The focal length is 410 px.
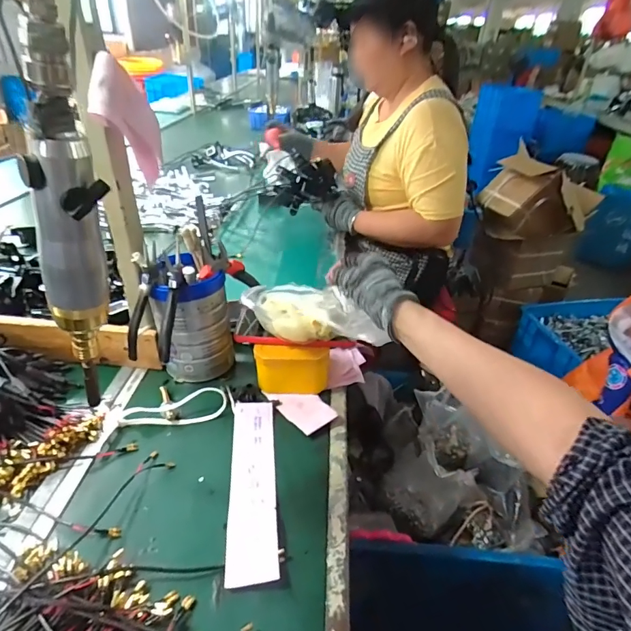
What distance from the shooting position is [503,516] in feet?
2.299

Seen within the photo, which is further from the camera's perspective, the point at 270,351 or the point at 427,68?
the point at 427,68

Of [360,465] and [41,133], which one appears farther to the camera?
[360,465]

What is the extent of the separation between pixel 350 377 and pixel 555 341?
1.277m

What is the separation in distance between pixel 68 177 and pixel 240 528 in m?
0.342

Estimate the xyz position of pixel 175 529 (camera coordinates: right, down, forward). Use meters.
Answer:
(-0.138, 0.211, 0.408)

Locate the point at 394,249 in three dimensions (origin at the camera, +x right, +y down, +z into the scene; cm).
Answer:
(21.5, -18.0, 111.9)

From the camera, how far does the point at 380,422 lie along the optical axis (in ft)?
2.774

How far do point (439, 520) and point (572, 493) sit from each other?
0.497 metres

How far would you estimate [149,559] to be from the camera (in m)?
0.383

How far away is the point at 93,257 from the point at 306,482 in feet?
1.040

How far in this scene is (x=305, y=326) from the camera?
0.528 metres

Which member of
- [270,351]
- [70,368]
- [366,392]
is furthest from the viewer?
[366,392]

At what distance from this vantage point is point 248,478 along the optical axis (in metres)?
0.463

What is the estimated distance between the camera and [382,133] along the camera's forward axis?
1051 millimetres

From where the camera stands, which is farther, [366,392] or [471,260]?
[471,260]

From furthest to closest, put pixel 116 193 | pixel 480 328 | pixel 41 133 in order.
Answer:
1. pixel 480 328
2. pixel 116 193
3. pixel 41 133

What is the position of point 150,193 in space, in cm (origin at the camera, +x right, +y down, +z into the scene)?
(-45.5, -33.5, 114.1)

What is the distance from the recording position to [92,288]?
1.010 ft

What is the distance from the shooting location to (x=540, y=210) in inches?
62.31

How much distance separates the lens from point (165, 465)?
1.526 feet

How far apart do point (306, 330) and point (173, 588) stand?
11.73 inches

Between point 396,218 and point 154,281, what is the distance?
730mm
